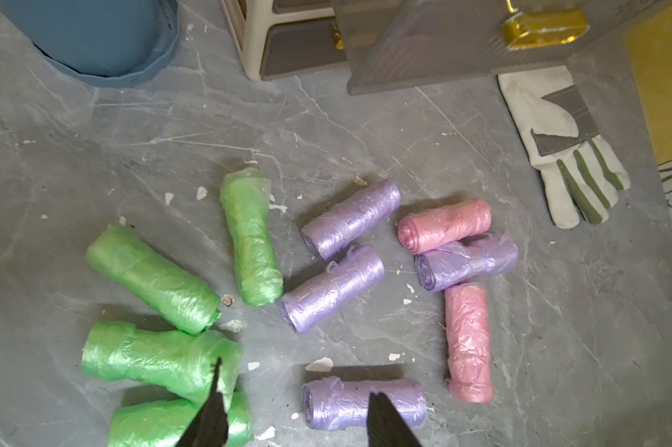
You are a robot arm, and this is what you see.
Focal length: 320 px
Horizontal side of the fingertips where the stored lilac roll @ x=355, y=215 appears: right
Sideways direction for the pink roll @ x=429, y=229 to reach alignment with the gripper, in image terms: left.
